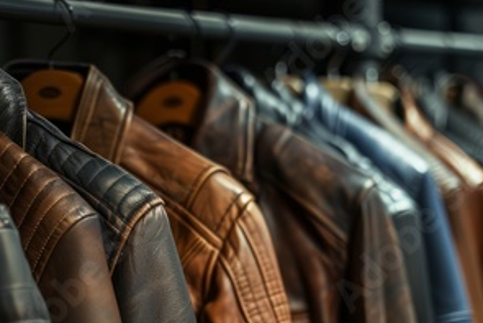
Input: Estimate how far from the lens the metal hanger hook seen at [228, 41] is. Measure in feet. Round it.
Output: 7 feet
